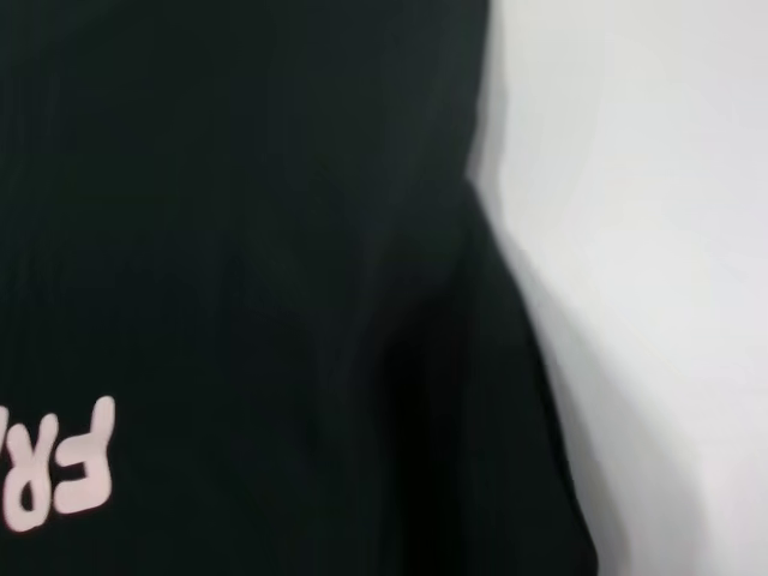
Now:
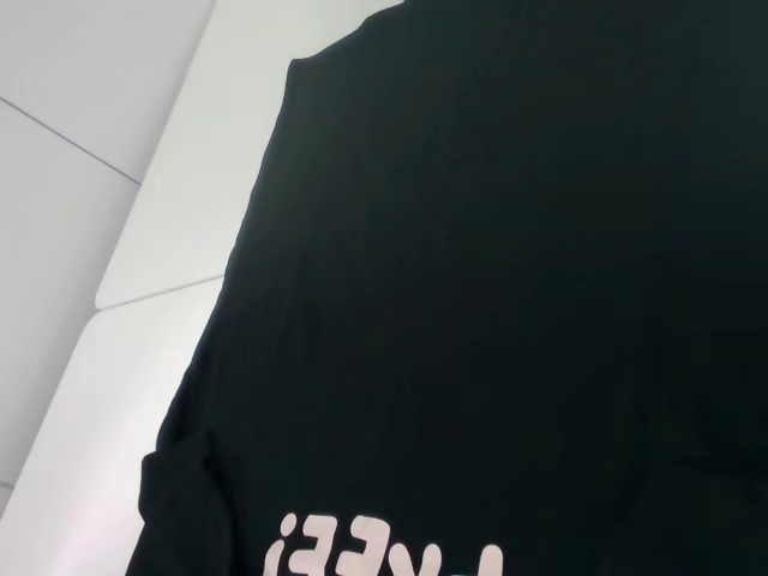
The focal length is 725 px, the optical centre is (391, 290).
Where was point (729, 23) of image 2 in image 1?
out of view
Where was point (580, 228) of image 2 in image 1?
[171, 62]
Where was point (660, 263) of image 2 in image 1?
[240, 81]
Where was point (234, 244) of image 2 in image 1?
out of view
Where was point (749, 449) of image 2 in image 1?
[313, 236]
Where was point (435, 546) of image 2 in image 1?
[51, 415]
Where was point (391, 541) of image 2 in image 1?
[10, 423]
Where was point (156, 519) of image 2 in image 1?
out of view
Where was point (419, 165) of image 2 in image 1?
[19, 27]
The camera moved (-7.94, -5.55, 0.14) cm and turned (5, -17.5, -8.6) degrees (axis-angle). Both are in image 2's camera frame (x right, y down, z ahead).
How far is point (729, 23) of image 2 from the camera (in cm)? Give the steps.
In image 1: out of view, so can't triangulate
Estimated depth: about 38.6 cm
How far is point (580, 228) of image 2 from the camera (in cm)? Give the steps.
In image 1: (171, 62)
Lens distortion: small
Corrected for the turn = (171, 62) rotated by (-5, 17.5, 8.6) degrees = (430, 125)
Disparity in x = 430 - 580 = -150 px
Pixels from centre = 430 - 391 = 39 px
Depth = (focal length * move right - pixels from centre * move ahead) / disparity = (725 * (-7.94) - 39 * 0.14) / (-150) = (-5756.5 - 5.46) / (-150) = -5761.96 / (-150) = 38.4 cm
